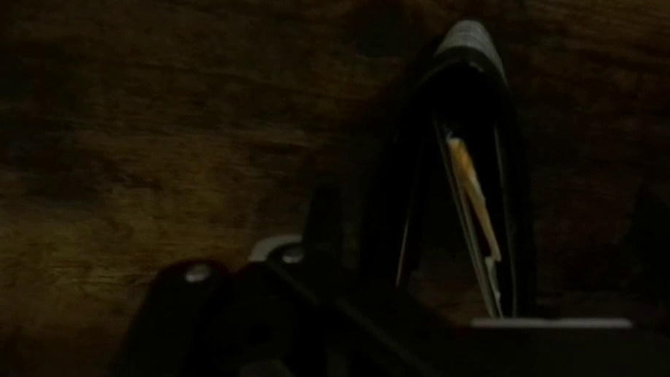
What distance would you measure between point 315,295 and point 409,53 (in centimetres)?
14.5

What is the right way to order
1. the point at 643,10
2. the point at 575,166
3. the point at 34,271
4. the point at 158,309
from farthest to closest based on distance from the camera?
the point at 34,271, the point at 575,166, the point at 643,10, the point at 158,309

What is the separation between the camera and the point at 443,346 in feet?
0.267

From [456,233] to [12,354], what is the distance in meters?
0.221

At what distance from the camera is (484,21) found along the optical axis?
8.40 inches

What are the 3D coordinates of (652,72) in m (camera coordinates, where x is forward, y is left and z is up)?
(0.219, -0.138, 0.050)

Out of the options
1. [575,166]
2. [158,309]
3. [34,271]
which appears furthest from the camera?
[34,271]

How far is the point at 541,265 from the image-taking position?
257 millimetres

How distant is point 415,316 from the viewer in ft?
0.292

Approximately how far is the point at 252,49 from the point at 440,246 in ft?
0.403

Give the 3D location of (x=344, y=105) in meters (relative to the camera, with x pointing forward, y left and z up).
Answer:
(0.229, -0.004, 0.035)

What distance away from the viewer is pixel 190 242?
0.838 feet

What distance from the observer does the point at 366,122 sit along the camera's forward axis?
0.231 m

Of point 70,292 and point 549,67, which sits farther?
point 70,292

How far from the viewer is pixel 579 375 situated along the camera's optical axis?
0.271ft

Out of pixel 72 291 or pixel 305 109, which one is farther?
pixel 72 291

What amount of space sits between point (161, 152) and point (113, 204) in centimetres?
3.4

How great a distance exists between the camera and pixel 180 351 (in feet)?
0.297

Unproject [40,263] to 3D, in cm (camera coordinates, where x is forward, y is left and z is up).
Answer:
(26.1, 13.2, -3.4)

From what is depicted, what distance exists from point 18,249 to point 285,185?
0.404 feet

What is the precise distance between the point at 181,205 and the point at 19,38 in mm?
91

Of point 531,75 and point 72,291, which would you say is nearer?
point 531,75

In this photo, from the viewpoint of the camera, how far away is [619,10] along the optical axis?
210 mm
